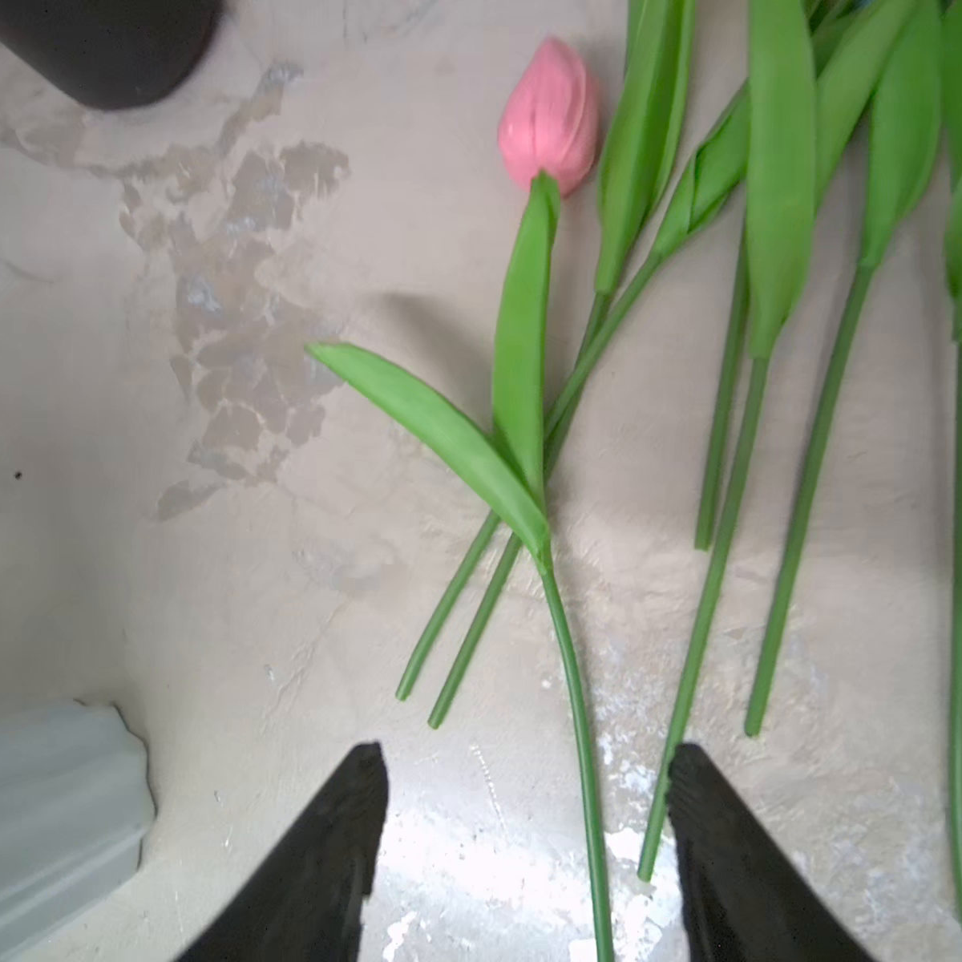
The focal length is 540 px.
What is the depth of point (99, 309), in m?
0.268
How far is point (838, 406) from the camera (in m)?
0.182
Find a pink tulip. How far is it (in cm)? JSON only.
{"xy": [547, 125], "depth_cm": 18.3}
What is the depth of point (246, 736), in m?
0.225
